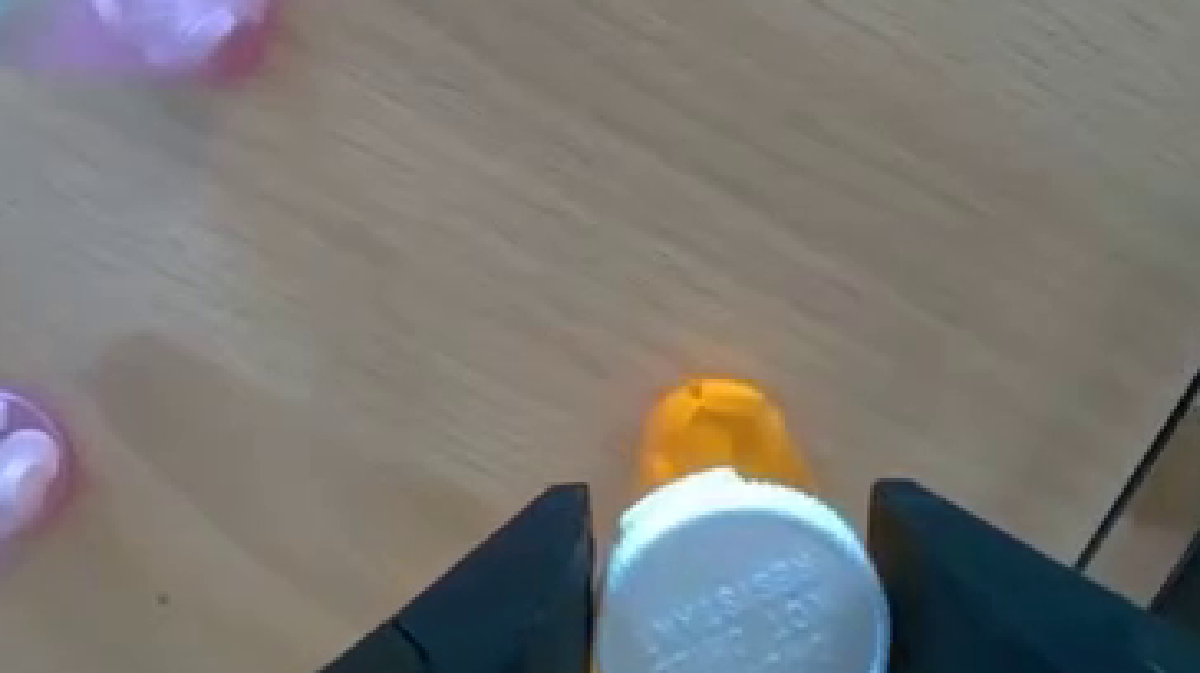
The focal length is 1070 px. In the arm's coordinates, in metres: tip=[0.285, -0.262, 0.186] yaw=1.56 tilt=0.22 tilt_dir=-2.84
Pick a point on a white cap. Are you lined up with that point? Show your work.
White cap: at (740, 608)
Where the gripper would land: (750, 523)
Gap right in the picture ≈ -0.001 m
Gap up in the picture ≈ -0.001 m
Picture right, in the arm's axes = (cos(yaw), sin(yaw)) = (cos(1.56), sin(1.56)) = (0.011, 1.000)
Picture up, in the arm's axes = (-sin(yaw), cos(yaw)) = (-1.000, 0.011)
Move = gap right · picture right + gap up · picture up = -0.001 · (0.011, 1.000) + (-0.001) · (-1.000, 0.011) = (0.001, -0.001) m
Goal = tip + move = (0.285, -0.262) + (0.001, -0.001) = (0.286, -0.263) m
Distance to move = √(0.001² + (-0.001)²) = 0.001 m
Lined up (within 0.02 m)? 0.001 < 0.02, so yes
